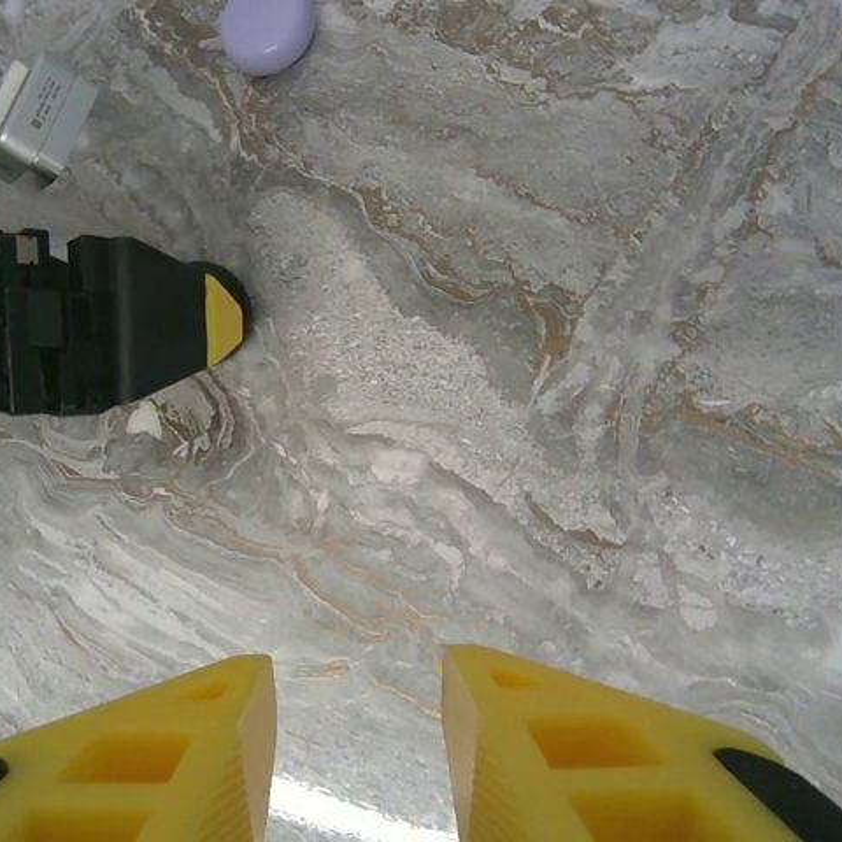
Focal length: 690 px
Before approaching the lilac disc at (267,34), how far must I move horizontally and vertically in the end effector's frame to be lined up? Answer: 4.0 cm left, 10.1 cm up
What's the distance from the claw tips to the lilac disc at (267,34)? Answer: approx. 32.6 cm
